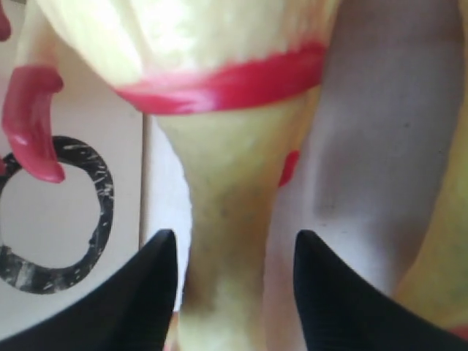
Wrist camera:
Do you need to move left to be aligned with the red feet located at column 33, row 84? yep
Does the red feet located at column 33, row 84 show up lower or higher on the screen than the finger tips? higher
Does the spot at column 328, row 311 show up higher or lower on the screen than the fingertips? lower
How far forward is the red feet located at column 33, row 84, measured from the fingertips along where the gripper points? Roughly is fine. 2 cm
